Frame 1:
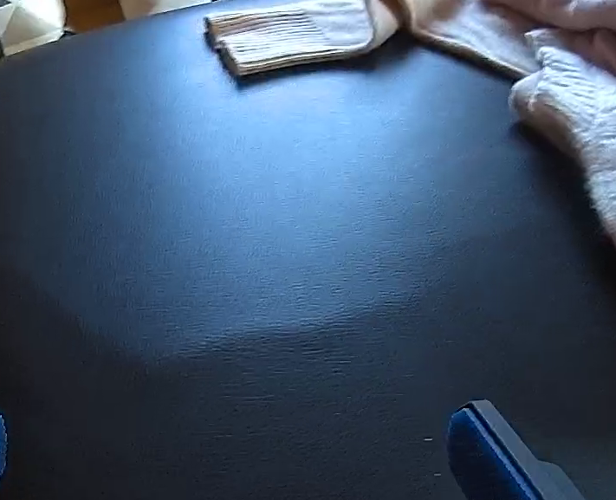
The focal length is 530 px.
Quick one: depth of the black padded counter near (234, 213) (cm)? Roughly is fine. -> Approximately 29 centimeters.
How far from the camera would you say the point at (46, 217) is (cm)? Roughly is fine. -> 28 centimeters from the camera.
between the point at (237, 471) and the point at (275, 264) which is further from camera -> The point at (275, 264) is the more distant one.
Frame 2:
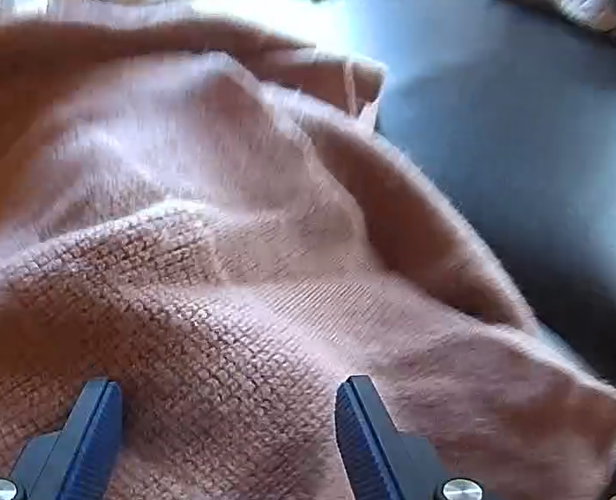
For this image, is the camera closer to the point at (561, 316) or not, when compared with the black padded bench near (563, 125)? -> yes
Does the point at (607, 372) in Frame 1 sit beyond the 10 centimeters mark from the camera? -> yes
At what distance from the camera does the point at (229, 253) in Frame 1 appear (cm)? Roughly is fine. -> Approximately 27 centimeters.
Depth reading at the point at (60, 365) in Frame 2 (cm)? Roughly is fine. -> I'd say 12 centimeters.
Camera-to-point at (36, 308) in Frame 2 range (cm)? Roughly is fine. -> 12 centimeters or so.
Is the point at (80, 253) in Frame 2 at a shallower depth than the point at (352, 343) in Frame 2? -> yes
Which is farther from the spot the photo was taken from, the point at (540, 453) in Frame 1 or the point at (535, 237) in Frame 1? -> The point at (535, 237) in Frame 1.
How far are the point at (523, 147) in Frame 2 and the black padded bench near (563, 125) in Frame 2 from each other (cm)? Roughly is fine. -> It comes to 5 centimeters.
